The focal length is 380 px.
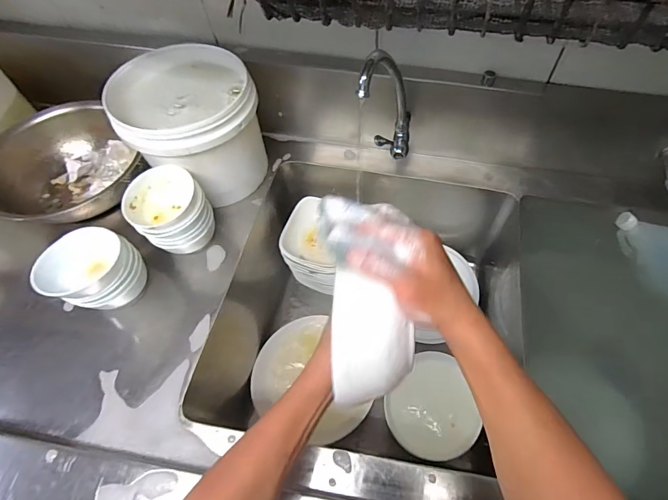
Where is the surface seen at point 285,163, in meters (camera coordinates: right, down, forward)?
(-0.094, -0.179, 0.785)

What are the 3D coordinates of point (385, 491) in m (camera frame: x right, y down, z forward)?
(0.099, 0.433, 0.724)

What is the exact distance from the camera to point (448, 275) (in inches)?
13.19

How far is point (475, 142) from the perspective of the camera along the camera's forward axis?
73.3 cm

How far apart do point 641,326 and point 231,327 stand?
29.32 inches

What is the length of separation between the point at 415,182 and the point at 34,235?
750 millimetres

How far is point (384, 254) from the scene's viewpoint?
331 mm

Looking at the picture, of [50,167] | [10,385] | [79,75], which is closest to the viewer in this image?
[10,385]

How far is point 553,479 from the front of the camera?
0.960 ft

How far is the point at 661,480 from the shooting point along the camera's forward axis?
56.0 centimetres

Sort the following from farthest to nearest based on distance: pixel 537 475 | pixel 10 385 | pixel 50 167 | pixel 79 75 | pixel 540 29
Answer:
pixel 79 75
pixel 50 167
pixel 10 385
pixel 537 475
pixel 540 29

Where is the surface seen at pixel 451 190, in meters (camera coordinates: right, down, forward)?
(0.267, -0.136, 0.825)

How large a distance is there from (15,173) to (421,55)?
0.749 meters

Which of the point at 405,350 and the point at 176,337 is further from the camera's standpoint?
the point at 176,337

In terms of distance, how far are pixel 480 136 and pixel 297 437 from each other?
0.620 metres

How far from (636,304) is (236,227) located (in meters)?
0.759

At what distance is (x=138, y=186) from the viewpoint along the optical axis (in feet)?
2.079

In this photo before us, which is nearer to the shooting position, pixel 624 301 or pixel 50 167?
pixel 624 301

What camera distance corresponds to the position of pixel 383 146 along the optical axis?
63.1 cm

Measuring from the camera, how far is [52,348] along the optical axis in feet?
2.107

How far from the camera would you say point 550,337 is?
642 millimetres

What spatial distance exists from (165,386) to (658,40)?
26.92 inches

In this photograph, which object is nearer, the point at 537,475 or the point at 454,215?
the point at 537,475
